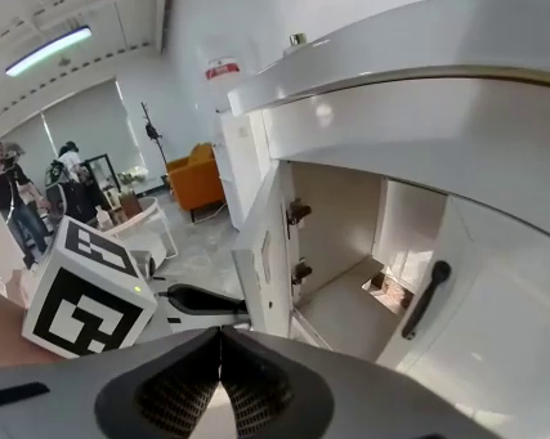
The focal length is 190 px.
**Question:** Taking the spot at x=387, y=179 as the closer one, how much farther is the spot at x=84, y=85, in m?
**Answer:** Just about 1.283 m.

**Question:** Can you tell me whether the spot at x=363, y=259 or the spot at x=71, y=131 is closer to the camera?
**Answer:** The spot at x=363, y=259.

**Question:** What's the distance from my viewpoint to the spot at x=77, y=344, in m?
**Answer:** 0.063 m or so.

